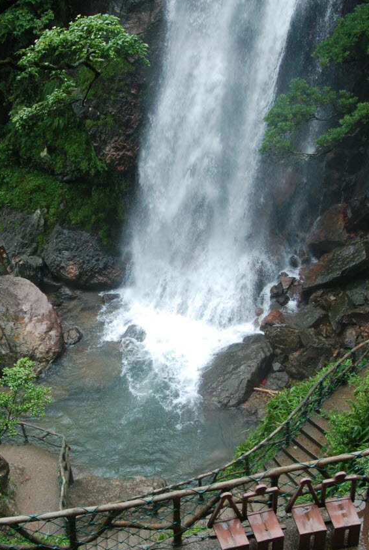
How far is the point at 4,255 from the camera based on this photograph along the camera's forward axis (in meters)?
19.5

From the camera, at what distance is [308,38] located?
17.9 meters

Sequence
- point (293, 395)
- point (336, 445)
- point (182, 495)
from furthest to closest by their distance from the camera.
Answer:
point (293, 395) > point (336, 445) > point (182, 495)

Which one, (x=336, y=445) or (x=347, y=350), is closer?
(x=336, y=445)

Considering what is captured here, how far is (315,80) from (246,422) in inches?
427

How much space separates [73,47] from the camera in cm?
1092

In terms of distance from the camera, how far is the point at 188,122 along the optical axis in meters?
19.8

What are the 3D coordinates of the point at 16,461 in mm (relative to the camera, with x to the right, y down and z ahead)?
(-3729, 4140, 12010)

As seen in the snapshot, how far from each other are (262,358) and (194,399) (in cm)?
215

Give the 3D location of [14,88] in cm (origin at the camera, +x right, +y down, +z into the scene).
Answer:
(-598, -646, 1994)

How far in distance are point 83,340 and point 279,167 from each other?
8.64 metres

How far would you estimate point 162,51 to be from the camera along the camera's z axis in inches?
772

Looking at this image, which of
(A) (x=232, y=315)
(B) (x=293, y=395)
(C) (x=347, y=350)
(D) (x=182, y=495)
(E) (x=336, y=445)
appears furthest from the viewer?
(A) (x=232, y=315)

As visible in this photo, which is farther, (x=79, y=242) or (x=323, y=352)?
(x=79, y=242)

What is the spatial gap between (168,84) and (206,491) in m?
16.8

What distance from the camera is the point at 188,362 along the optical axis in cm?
1647

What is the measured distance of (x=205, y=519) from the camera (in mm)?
7613

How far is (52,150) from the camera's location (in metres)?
20.2

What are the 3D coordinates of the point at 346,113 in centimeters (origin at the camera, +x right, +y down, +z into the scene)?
(442, -439, 1632)

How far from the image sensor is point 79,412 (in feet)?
49.0

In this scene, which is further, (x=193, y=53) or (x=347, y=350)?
(x=193, y=53)

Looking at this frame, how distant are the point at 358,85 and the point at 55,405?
43.0 feet

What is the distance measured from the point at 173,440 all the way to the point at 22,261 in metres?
8.94
